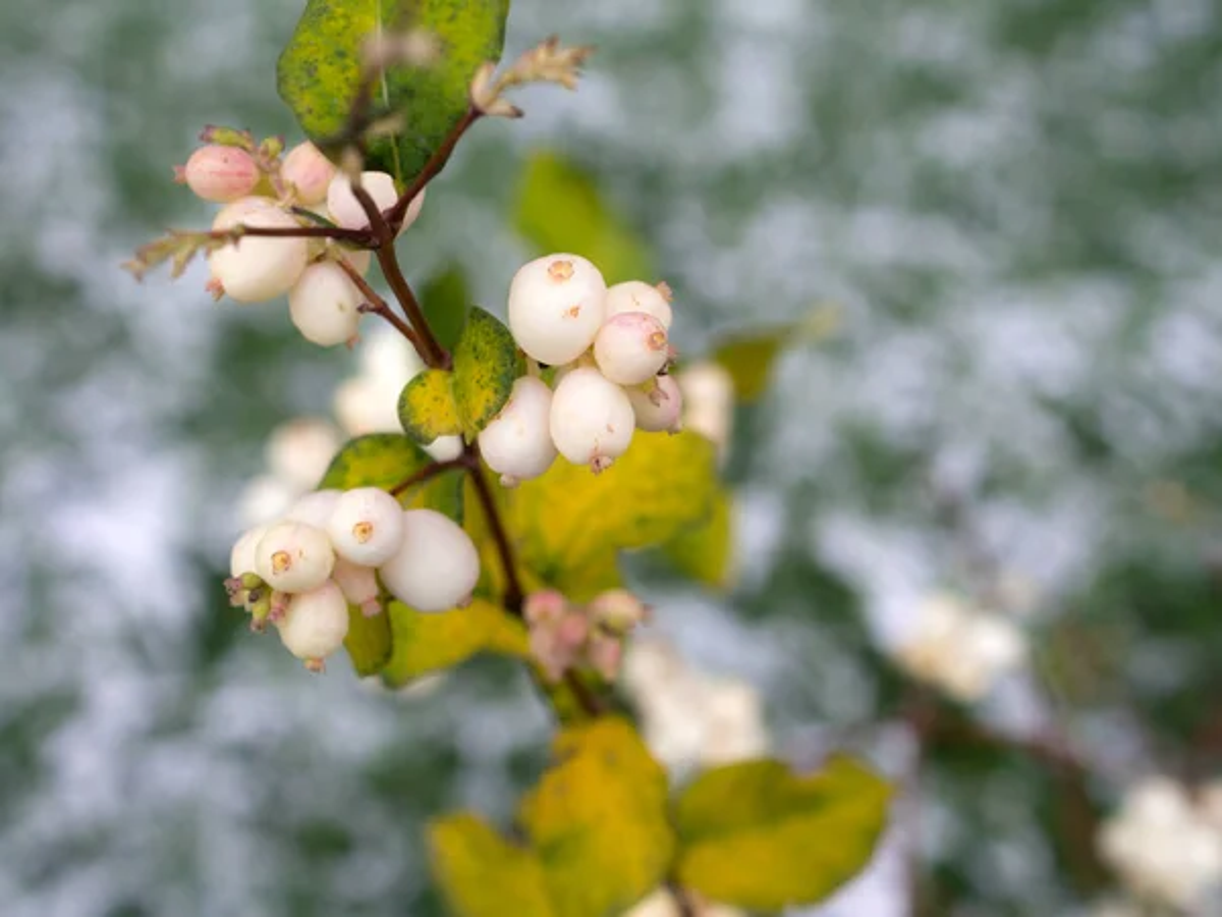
Find the depth of the brown stem at (400, 282).
(a) 19.3 cm
(b) 39.9 cm
(a) 19.3 cm
Estimate how far from the lens the thin twig at (432, 168) is.
(a) 27.4 cm
(b) 12.9 cm
(c) 8.9 cm
(d) 18.8 cm
(d) 18.8 cm
From the image, estimate how long the cluster of white berry at (347, 565) really is.
(a) 15.5 cm
(b) 8.6 cm
(c) 4.8 cm
(d) 2.7 cm
(d) 2.7 cm
I'd like to know the width of the brown stem at (400, 282). (in centimeters)
0.2 cm
